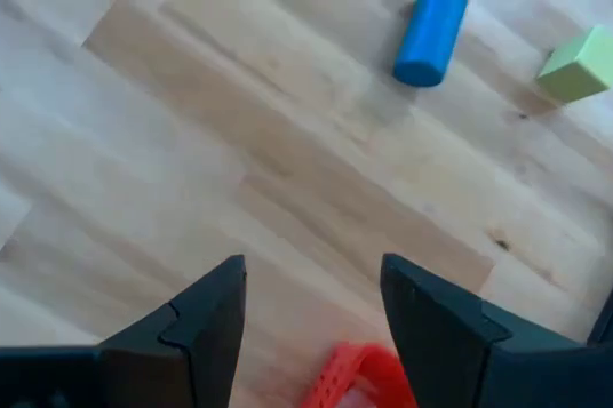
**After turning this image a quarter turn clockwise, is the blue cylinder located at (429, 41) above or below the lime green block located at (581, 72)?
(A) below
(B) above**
(B)

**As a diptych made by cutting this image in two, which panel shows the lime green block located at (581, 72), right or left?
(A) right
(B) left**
(A)

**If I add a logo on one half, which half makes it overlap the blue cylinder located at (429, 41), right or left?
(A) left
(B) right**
(B)

